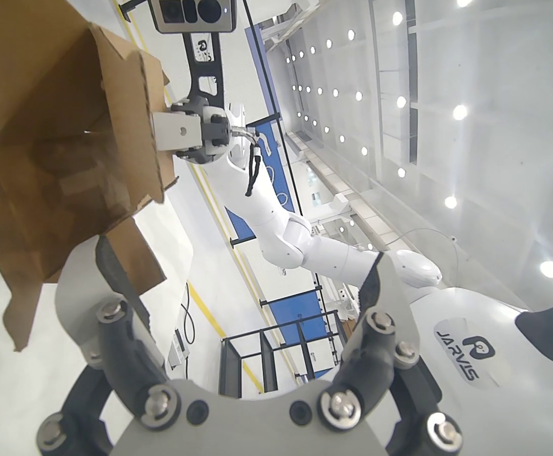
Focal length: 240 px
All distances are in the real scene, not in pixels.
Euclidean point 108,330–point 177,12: 0.8 ft
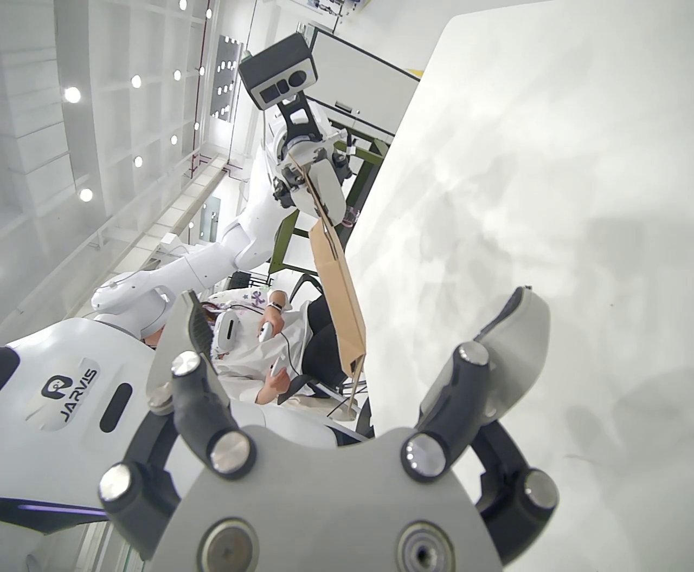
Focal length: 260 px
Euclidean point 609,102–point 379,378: 1.5 ft
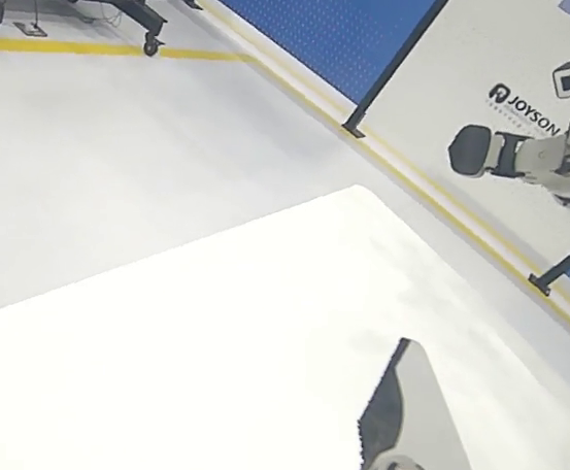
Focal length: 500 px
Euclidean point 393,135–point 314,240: 9.4 ft
